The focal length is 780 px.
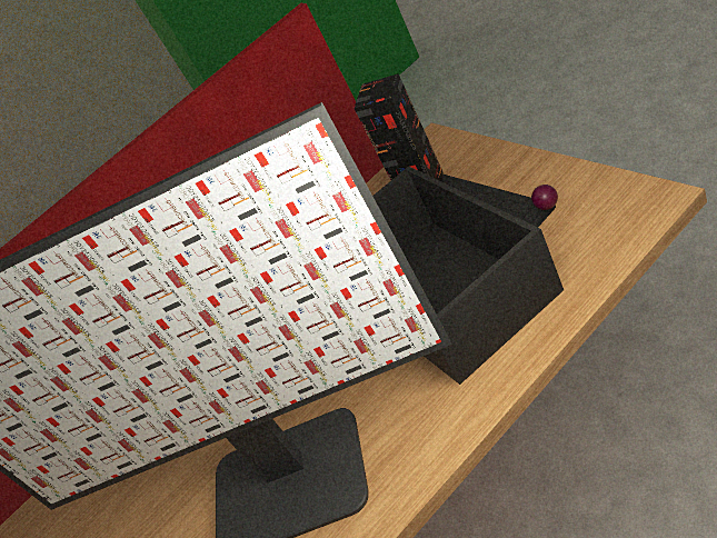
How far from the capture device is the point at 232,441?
99.8cm

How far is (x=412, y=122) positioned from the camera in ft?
4.271

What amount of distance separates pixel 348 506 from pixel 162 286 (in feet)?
1.238

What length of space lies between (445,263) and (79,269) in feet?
2.004

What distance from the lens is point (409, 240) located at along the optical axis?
1.299 m

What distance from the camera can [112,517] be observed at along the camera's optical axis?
1150mm

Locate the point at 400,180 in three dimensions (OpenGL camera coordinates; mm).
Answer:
(67, 141, -1241)

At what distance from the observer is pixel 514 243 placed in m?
1.100

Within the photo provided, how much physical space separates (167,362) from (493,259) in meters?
0.537

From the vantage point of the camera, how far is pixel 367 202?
0.786 metres

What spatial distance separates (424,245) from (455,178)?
0.548 ft

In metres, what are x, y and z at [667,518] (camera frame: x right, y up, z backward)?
(0.624, -0.504, -1.594)

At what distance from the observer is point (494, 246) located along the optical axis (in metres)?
1.165

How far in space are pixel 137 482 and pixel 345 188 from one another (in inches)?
25.98

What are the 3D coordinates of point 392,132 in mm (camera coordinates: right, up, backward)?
(56, 223, -1278)

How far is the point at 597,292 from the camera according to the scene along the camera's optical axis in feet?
3.498

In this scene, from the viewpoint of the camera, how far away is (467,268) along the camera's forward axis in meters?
1.202

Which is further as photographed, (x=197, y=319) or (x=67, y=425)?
(x=67, y=425)

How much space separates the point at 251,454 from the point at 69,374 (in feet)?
0.874
